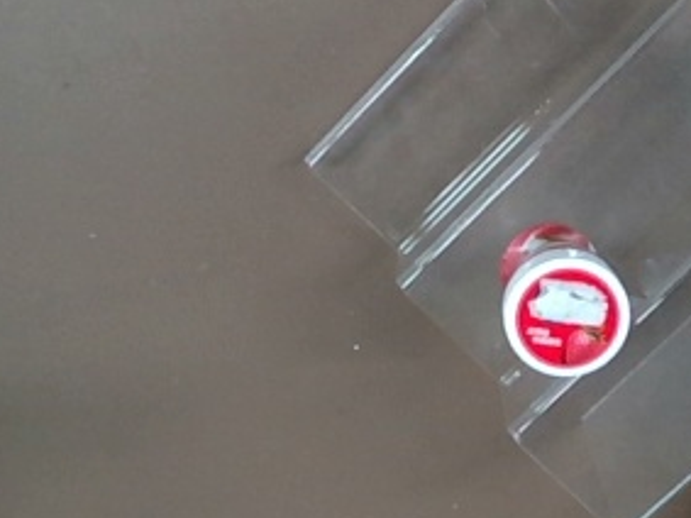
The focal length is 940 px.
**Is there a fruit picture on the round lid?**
Yes, a strawberry is pictured on the lid.

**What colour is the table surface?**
Greyish brown

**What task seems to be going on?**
A small round container seems to be being placed in or picked from a clear plastic rack.

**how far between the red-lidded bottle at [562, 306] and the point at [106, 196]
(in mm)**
About 314 mm

